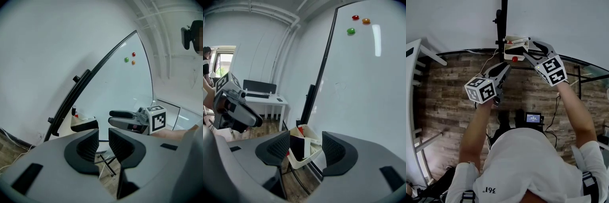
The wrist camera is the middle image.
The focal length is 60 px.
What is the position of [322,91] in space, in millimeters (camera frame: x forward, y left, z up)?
(199, -62, 34)

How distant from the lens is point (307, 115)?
0.811 feet

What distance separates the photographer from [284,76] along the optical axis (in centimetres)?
151.6

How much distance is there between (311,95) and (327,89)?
0.236ft

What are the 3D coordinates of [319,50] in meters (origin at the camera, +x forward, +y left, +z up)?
(0.698, -0.214, 0.748)

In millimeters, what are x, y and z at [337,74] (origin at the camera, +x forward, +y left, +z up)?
(155, -97, 83)

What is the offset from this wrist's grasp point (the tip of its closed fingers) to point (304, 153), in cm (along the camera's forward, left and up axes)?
(1.5, -0.2, -7.4)

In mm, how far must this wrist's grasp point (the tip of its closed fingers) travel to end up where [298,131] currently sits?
118

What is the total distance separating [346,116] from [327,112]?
5.8 centimetres

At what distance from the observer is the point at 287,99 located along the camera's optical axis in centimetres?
144.8

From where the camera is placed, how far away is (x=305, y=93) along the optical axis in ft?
2.914

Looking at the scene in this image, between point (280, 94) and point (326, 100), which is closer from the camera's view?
point (326, 100)

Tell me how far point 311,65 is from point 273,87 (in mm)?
1060

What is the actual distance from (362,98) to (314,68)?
809 millimetres

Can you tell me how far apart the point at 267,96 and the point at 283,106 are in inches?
15.52

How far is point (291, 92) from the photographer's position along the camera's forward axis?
1.290 meters

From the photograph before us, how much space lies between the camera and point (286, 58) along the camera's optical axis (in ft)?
4.516

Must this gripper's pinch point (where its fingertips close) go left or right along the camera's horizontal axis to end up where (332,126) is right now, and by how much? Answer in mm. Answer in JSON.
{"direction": "right", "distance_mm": 84}

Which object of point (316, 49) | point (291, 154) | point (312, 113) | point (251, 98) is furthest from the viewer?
point (251, 98)

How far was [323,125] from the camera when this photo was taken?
185 mm

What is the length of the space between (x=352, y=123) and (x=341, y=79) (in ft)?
0.390

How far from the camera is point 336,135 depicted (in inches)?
2.82

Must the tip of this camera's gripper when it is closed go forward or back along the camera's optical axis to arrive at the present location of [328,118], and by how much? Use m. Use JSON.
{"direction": "forward", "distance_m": 0.063}

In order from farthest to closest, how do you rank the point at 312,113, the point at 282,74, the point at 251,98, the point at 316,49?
the point at 282,74, the point at 251,98, the point at 316,49, the point at 312,113

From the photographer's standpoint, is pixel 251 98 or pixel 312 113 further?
pixel 251 98

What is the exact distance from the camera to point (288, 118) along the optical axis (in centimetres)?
134.0

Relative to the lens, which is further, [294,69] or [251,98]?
[294,69]
